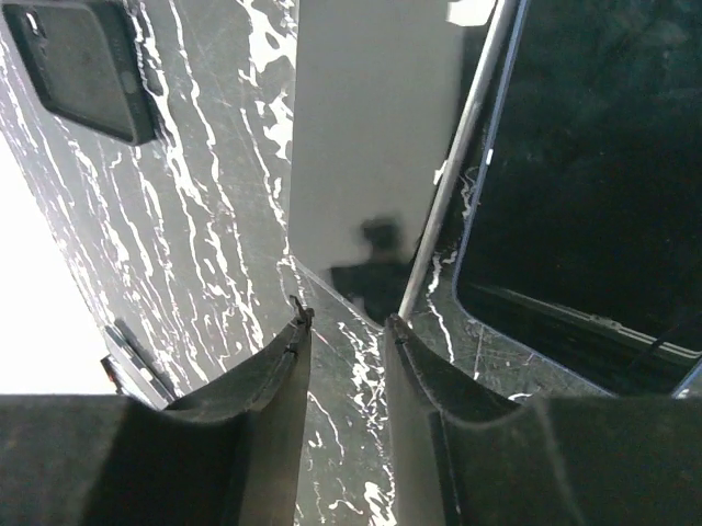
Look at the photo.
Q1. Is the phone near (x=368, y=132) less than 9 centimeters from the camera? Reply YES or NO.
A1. NO

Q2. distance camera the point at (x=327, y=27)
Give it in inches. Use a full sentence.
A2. Relative to the camera, the point at (x=327, y=27) sits at a depth of 5.7 inches.

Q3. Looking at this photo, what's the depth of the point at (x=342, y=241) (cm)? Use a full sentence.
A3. Relative to the camera, the point at (x=342, y=241) sits at a depth of 18.8 centimeters.

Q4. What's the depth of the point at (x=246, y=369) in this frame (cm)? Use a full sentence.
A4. In this image, the depth of the point at (x=246, y=369) is roughly 9.5 centimeters.

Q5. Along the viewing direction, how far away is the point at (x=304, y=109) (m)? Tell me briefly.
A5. The depth of the point at (x=304, y=109) is 0.168 meters.

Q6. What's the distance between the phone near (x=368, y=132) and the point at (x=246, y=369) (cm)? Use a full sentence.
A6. In the real scene, the phone near (x=368, y=132) and the point at (x=246, y=369) are separated by 9.7 centimeters, point to point.

